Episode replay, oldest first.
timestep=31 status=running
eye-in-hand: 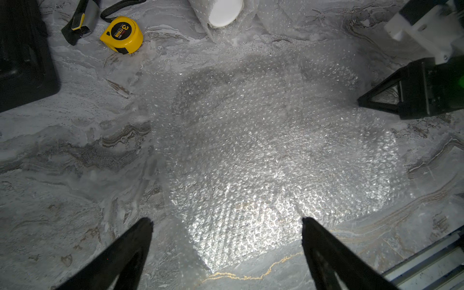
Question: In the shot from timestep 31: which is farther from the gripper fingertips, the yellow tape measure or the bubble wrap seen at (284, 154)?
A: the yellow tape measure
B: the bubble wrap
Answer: A

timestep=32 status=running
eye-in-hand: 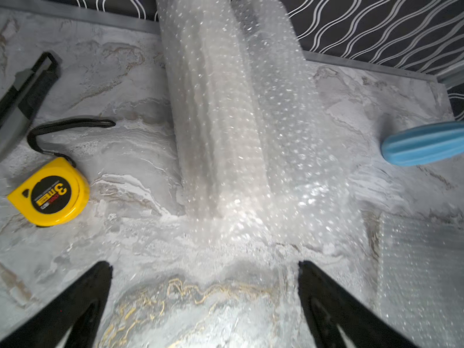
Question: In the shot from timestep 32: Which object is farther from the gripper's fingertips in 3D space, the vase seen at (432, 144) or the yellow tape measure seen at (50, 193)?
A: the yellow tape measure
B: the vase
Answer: B

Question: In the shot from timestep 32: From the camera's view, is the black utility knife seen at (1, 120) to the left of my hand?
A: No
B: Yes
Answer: B

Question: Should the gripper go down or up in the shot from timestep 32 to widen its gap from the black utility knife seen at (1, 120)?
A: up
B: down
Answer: B

